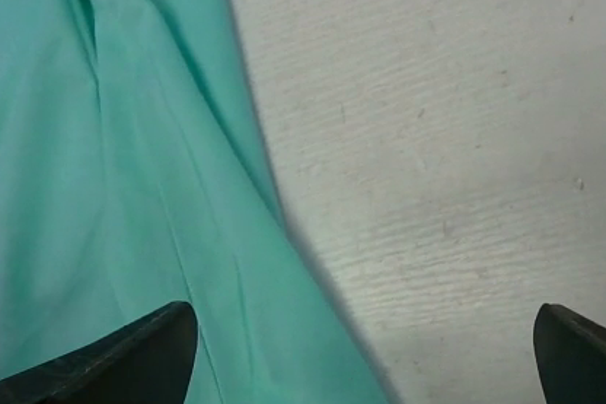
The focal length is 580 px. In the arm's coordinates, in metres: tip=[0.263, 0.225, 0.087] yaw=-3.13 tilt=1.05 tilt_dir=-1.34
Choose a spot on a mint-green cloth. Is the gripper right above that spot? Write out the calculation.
Mint-green cloth: at (101, 190)
Going straight down, the gripper lands at: (433, 311)
Error right in the image ≈ -0.170 m
Error up in the image ≈ 0.062 m
Image right, in the arm's axes = (cos(yaw), sin(yaw)) = (cos(-3.13), sin(-3.13)) = (-1.000, -0.012)
Image up, in the arm's axes = (-sin(yaw), cos(yaw)) = (0.012, -1.000)
Move = error right · image right + error up · image up = -0.170 · (-1.000, -0.012) + 0.062 · (0.012, -1.000) = (0.171, -0.060) m
Goal = tip + move = (0.263, 0.225) + (0.171, -0.060) = (0.434, 0.165) m
Length of the move = √(0.171² + (-0.060)²) = 0.181 m
Lined up (within 0.02 m)? 0.181 ≥ 0.02, so no
